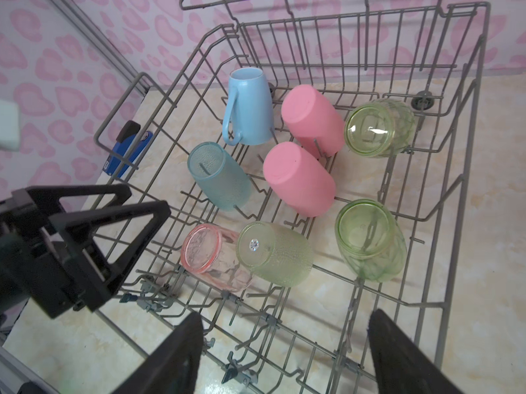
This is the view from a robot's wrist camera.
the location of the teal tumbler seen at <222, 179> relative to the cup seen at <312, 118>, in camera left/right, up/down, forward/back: 5 inches to the left, 3 inches down and 1 inch forward
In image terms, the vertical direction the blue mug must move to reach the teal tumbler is down.
